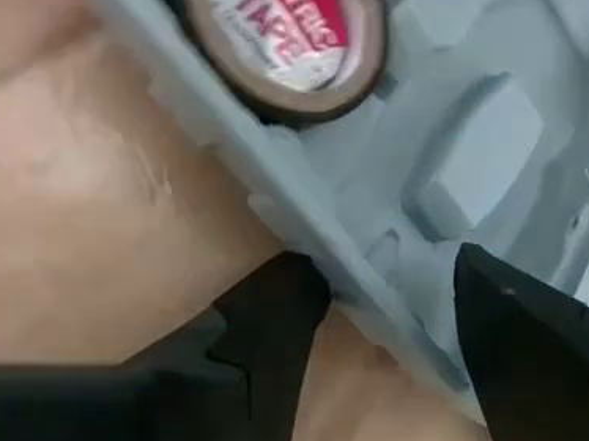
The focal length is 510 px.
The in-plane displacement between the gripper axis and the tool case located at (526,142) amounts to 34 mm to the right and 22 mm up.
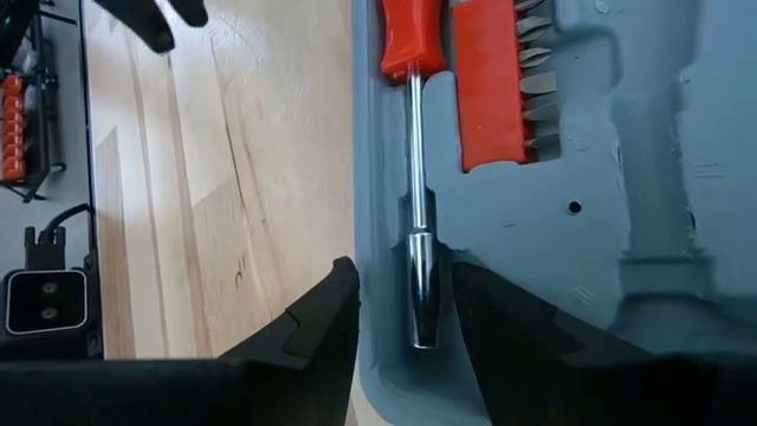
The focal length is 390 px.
The in-plane displacement between the gripper axis and the screwdriver located at (414,57) amounts to 0 mm to the right and 59 mm up.
